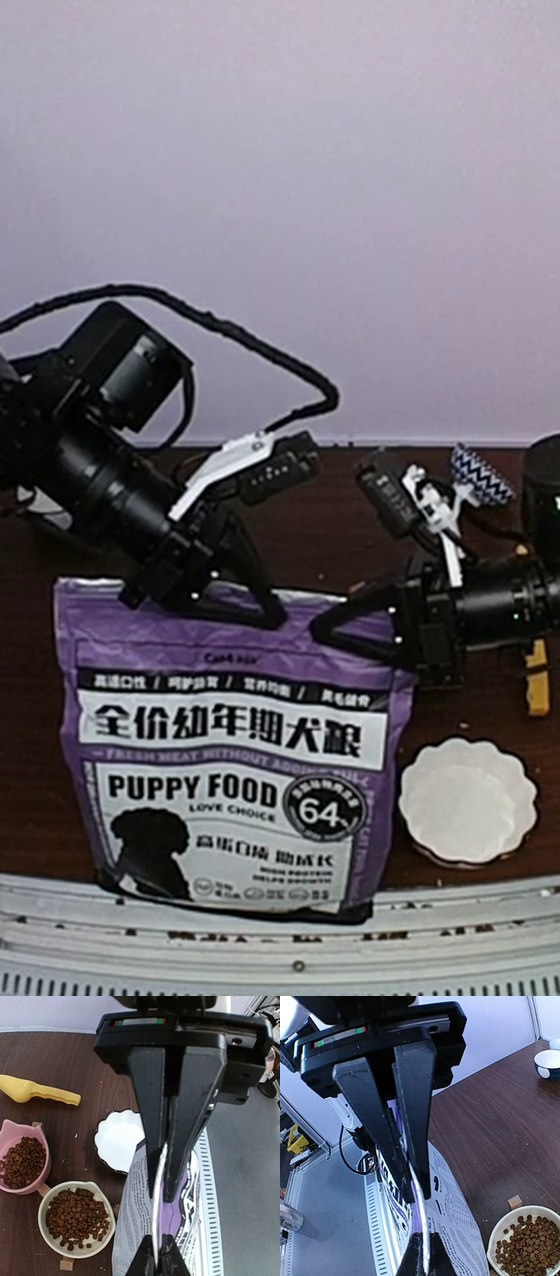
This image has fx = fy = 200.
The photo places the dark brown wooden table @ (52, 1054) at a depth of 19.5 inches.
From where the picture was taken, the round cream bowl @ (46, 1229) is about 11.0 inches away.
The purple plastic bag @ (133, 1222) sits 7.3 inches from the camera.
